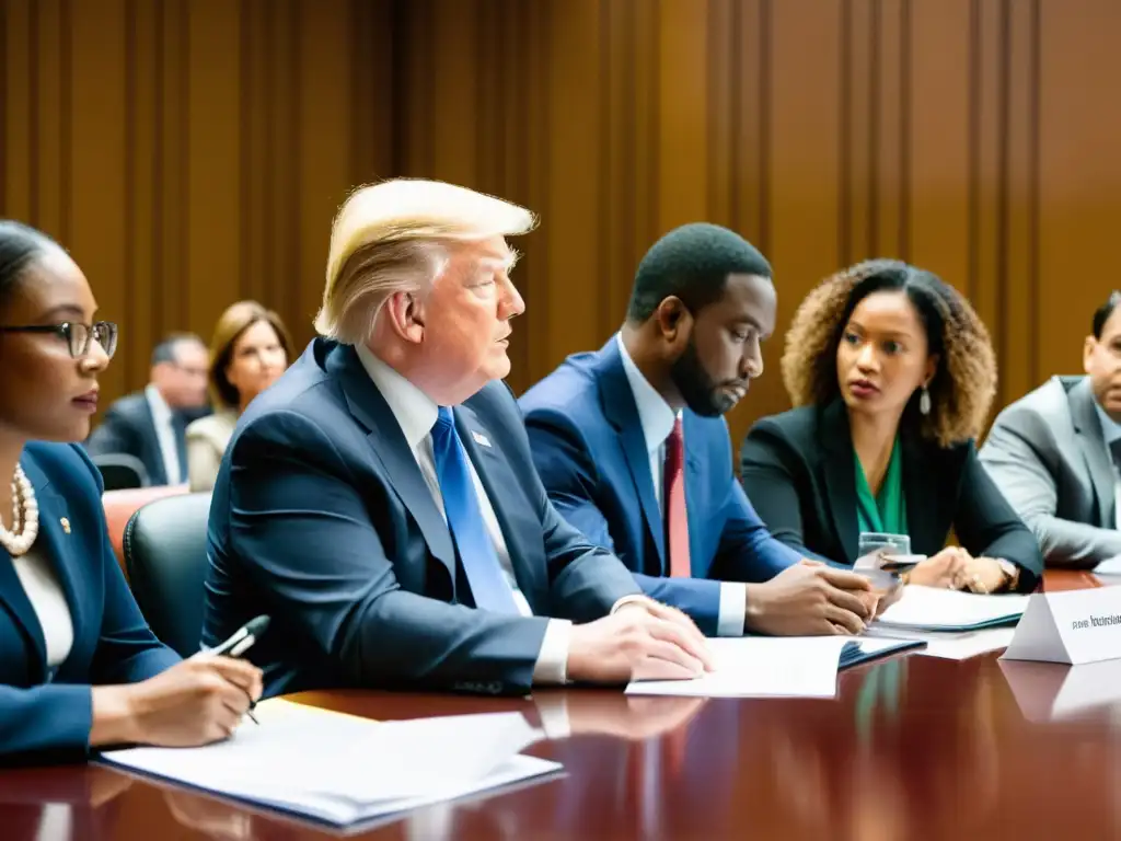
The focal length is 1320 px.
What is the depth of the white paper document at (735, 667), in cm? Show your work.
Edges: (627, 685), (836, 684)
True size ≈ 26.6 cm
Size in pixels = √((836 - 627)² + (685 - 684)²) = 209 px
Distance from the camera = focal length · true size / size in pixels = 1320 · 26.6 / 209 = 168.0 cm
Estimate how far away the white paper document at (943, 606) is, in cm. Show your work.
Edges: (889, 605), (1021, 617)
True size ≈ 22.2 cm
Size in pixels = √((1021 - 889)² + (617 - 605)²) = 133 px
Distance from the camera = focal length · true size / size in pixels = 1320 · 22.2 / 133 = 220.3 cm
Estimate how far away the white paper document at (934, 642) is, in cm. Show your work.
Edges: (867, 633), (1013, 634)
True size ≈ 21.7 cm
Size in pixels = √((1013 - 867)² + (634 - 633)²) = 146 px
Distance from the camera = focal length · true size / size in pixels = 1320 · 21.7 / 146 = 196.2 cm
